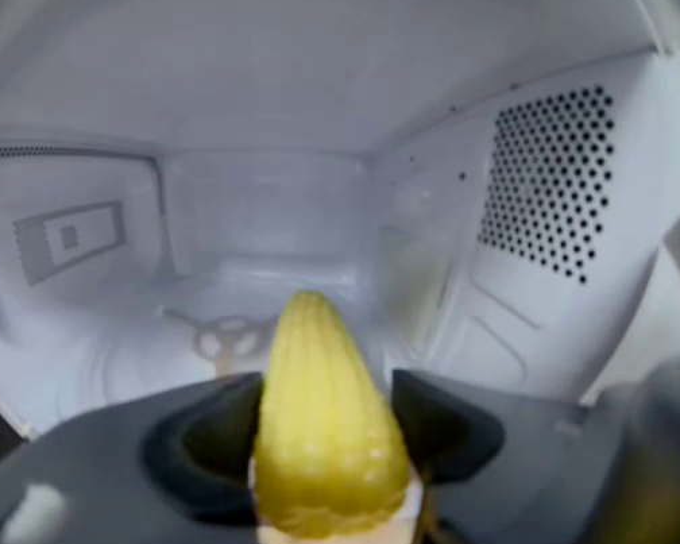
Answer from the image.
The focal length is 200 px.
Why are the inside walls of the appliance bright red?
They aren't red; they're whitish grey.
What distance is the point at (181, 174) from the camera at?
roughly 204 mm
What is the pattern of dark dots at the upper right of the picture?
Vent holes in the wall
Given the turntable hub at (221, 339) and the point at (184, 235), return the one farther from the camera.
the point at (184, 235)
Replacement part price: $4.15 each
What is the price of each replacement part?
$4.15
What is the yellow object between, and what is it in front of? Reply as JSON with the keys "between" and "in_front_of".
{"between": "the two dark gripper fingers", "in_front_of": "the open microwave interior"}
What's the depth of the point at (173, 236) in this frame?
roughly 227 mm
